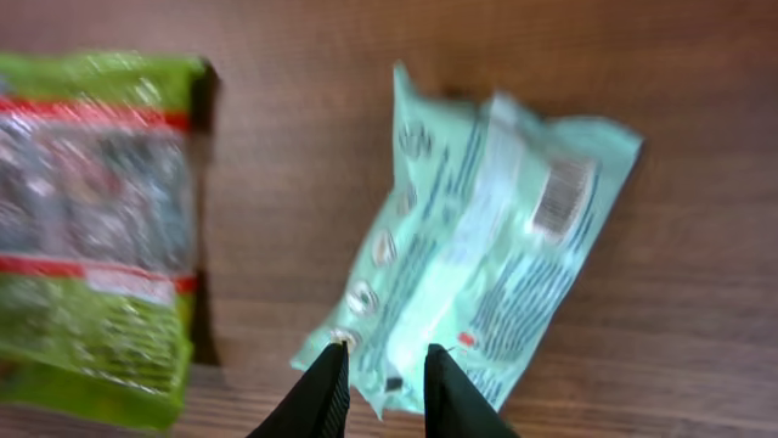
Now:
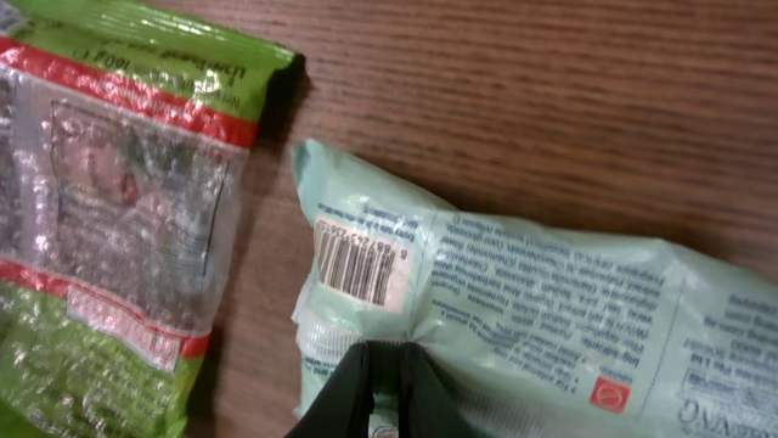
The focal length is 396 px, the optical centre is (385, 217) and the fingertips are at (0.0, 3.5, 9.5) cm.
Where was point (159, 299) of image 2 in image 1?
[152, 255]
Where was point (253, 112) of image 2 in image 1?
[184, 105]
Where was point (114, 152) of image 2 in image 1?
[97, 158]
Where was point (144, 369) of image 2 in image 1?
[152, 312]
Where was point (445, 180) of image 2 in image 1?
[332, 118]
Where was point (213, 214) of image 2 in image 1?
[175, 183]
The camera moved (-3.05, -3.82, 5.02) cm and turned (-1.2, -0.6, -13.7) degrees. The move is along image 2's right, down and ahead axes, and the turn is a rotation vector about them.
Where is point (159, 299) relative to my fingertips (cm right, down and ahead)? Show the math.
Same point in image 1: (152, 255)
Lens distortion: small
Without the rotation = (152, 255) rotated by (1.2, 0.6, 13.7) degrees = (156, 191)
Shift in y = 191 − 299 = -108 px
Pixels from centre = 191 − 217 = -26 px
Depth = (focal length × move down − pixels from centre × move ahead) / shift = (396 × (-3.82) − (-26) × 5.02) / (-108) = (-1512.72 − (-130.52)) / (-108) = -1382.2 / (-108) = 12.8 cm
Right of the camera = (x − centre x) × depth / focal length = (159 − 385) × 12.8 / 396 = -7.3 cm
Down from the camera = (y − centre y) × depth / focal length = (299 − 217) × 12.8 / 396 = 2.7 cm
From the fingertips = (right, down, depth) − fingertips = (-7.3, 2.7, 12.8) − (0.0, 3.5, 9.5) = (-7.3, -0.8, 3.3) cm
Is that point where the fingertips would close? no
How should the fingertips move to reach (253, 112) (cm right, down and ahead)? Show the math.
Same point in image 1: (184, 105)
Lens distortion: small
Without the rotation = (184, 105) rotated by (1.2, 0.6, 13.7) degrees = (221, 52)
Shift in y = 52 − 112 = -60 px
Pixels from centre = 52 − 217 = -165 px
Depth = (focal length × move down − pixels from centre × move ahead) / shift = (396 × (-3.82) − (-165) × 5.02) / (-60) = (-1512.72 − (-828.3)) / (-60) = -684.42 / (-60) = 11.4 cm
Right of the camera = (x − centre x) × depth / focal length = (253 − 385) × 11.4 / 396 = -3.8 cm
Down from the camera = (y − centre y) × depth / focal length = (112 − 217) × 11.4 / 396 = -3.0 cm
From the fingertips = (right, down, depth) − fingertips = (-3.8, -3.0, 11.4) − (0.0, 3.5, 9.5) = (-3.8, -6.5, 1.9) cm
Is that point where the fingertips would close? no
